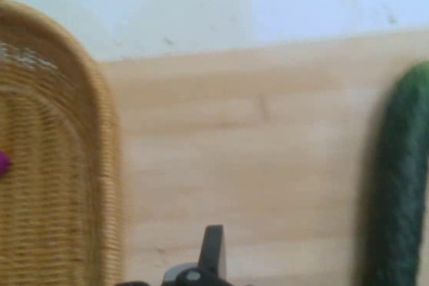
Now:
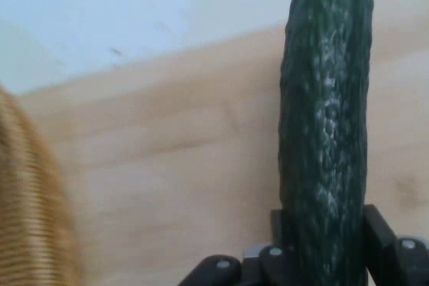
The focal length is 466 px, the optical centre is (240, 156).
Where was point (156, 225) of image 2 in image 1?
[188, 187]
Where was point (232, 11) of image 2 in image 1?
[274, 20]
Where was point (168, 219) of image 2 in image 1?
[200, 184]
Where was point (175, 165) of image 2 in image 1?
[210, 140]
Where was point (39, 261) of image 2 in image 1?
[107, 197]
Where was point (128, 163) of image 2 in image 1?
[170, 132]
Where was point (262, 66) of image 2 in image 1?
[294, 69]
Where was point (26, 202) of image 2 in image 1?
[101, 148]
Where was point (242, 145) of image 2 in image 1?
[269, 132]
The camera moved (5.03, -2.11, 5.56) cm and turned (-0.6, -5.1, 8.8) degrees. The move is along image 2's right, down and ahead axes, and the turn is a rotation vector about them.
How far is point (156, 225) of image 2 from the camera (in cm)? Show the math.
Same point in image 1: (188, 187)
Lens distortion: small
Without the rotation = (188, 187) rotated by (0.6, 5.1, -8.8) degrees = (234, 186)
Disparity in x = 234 - 156 = 78 px
Pixels from centre = 234 - 240 = -6 px
Depth = (focal length × move right - pixels from centre × move ahead) / disparity = (466 × 5.03 - (-6) × 5.56) / 78 = (2343.98 - (-33.36)) / 78 = 2377.34 / 78 = 30.5 cm
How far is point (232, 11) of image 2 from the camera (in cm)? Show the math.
Same point in image 1: (274, 20)
Lens distortion: small
Without the rotation = (274, 20) rotated by (0.6, 5.1, -8.8) degrees = (294, 7)
Disparity in x = 294 - 232 = 62 px
Pixels from centre = 294 - 240 = 54 px
Depth = (focal length × move right - pixels from centre × move ahead) / disparity = (466 × 5.03 - 54 × 5.56) / 62 = (2343.98 - 300.24) / 62 = 2043.74 / 62 = 33.0 cm
